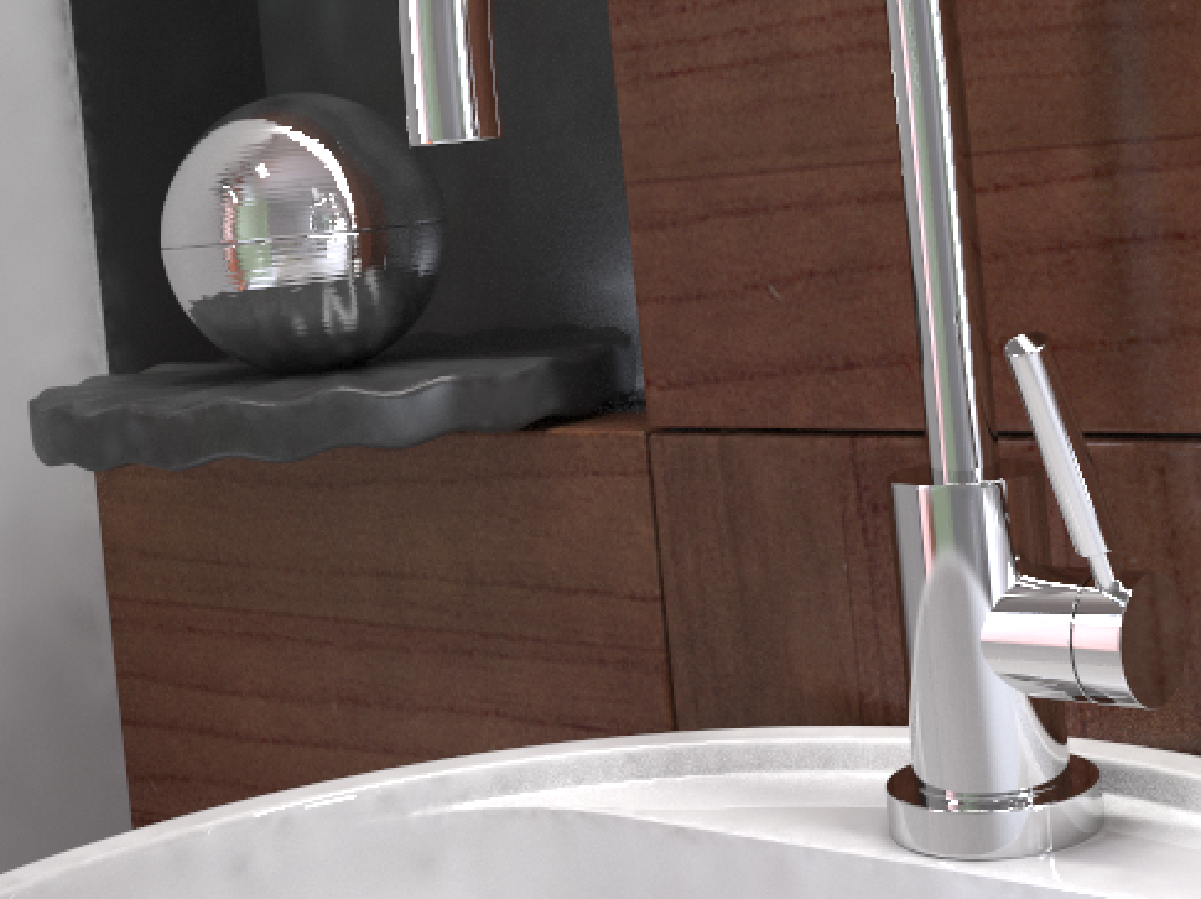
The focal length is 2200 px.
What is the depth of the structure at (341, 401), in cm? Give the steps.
Edges: (32, 431), (635, 374)
Physical size ≈ 22.6 cm
Apparent size = √((635 − 32)² + (431 − 374)²) = 606 px
Distance = focal length × physical size ÷ apparent size = 2200 × 22.6 ÷ 606 = 82.0 cm
